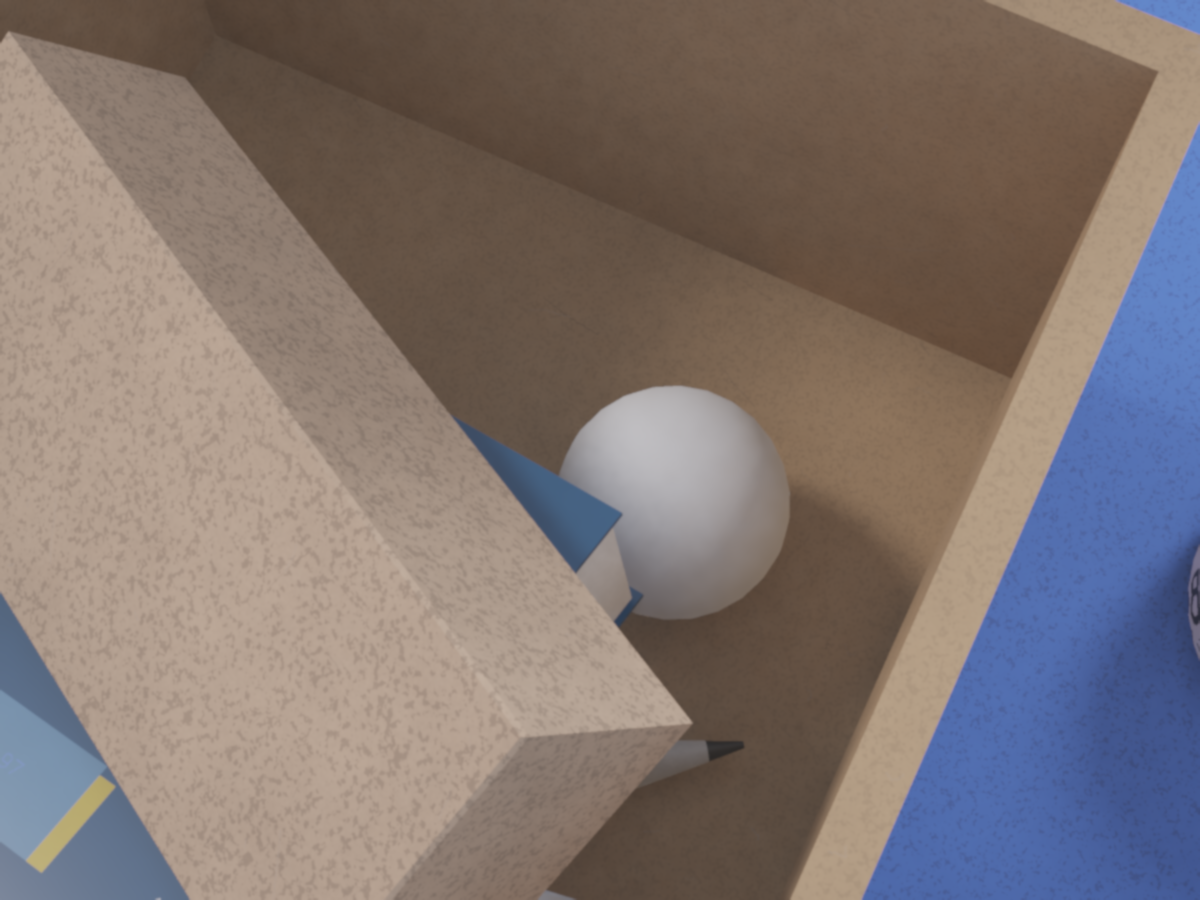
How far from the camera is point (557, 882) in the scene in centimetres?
53.5

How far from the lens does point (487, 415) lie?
1.882 ft

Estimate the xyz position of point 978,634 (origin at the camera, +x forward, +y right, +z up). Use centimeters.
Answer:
(55.6, 9.6, -4.7)

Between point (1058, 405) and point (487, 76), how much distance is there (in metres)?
0.212

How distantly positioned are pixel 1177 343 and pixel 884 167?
12.4 cm

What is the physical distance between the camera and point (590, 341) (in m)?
0.580

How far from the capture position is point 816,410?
57.3 cm

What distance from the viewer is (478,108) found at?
0.574m

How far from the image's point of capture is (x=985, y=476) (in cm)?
39.2

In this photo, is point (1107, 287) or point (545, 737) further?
point (1107, 287)

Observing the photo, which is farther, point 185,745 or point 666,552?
point 666,552

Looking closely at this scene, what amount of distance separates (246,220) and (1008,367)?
22.2cm

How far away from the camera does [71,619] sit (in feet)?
1.366

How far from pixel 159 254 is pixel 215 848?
110 mm

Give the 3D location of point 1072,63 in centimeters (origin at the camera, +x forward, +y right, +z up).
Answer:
(42.8, 9.2, 7.6)

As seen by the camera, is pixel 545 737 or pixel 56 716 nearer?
pixel 545 737

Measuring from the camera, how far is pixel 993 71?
0.444 m
